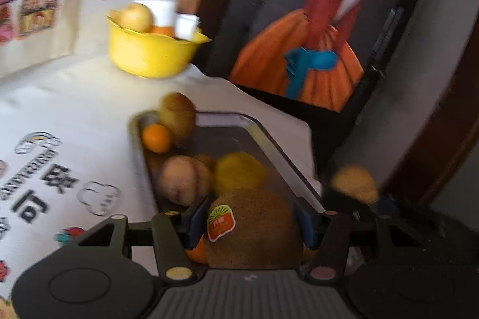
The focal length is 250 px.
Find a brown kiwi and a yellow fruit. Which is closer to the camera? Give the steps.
Brown kiwi: pixel (254, 231), depth ~ 11.9 cm
Yellow fruit: pixel (239, 172), depth ~ 23.4 cm
Depths: 11.9 < 23.4
Closer: brown kiwi
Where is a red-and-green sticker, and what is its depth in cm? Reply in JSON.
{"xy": [221, 222], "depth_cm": 12.5}
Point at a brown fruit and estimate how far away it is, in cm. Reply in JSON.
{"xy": [178, 114], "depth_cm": 28.8}
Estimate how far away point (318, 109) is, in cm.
109.7
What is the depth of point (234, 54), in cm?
79.6
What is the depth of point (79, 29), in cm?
33.8
